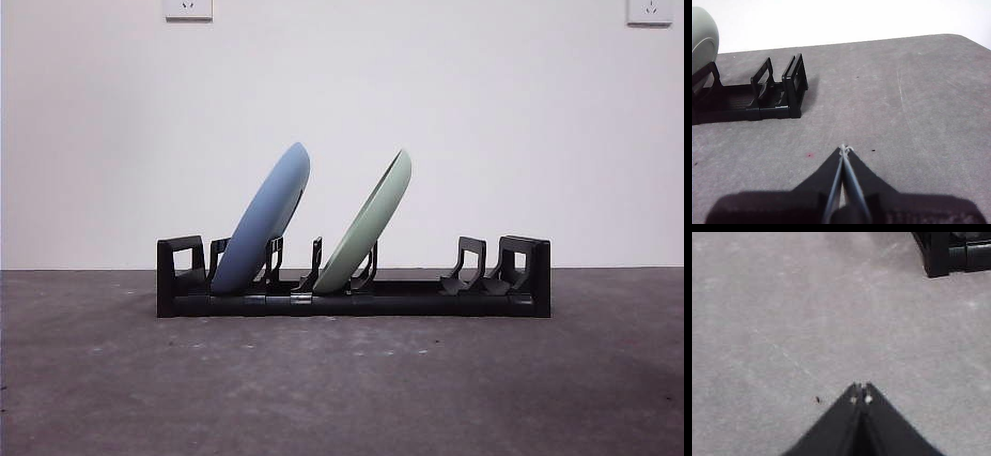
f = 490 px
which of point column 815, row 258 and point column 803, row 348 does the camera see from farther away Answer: point column 815, row 258
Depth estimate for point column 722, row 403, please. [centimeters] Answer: around 27.7 centimeters
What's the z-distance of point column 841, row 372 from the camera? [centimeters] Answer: around 29.2 centimeters
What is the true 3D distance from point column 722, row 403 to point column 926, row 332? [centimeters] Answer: around 13.2 centimeters
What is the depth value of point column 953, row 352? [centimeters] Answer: around 30.1 centimeters
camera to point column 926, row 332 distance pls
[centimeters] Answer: around 31.7 centimeters
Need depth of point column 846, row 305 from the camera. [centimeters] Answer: around 34.2 centimeters
